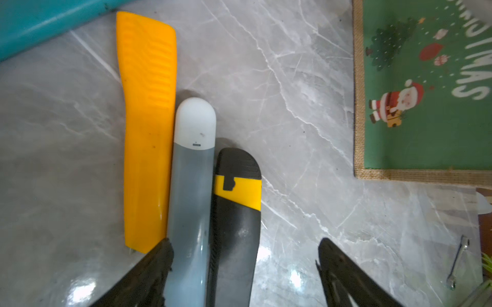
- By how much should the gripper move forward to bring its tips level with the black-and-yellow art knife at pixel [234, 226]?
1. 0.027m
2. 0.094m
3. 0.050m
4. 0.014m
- 1
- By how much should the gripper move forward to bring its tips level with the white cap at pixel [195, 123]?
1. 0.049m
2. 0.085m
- 1
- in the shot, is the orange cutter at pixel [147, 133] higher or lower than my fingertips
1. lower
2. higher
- 2
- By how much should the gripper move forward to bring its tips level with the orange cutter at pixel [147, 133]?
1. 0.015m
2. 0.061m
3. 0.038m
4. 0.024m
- 3
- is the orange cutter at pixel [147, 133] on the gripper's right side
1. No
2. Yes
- 1
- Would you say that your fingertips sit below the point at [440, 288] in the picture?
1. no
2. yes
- 1
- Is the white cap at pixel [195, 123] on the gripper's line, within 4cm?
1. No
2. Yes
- 1
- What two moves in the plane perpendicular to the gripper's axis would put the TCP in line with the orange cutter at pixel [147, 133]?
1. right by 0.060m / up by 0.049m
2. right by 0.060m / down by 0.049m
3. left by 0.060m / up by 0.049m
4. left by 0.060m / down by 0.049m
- 3
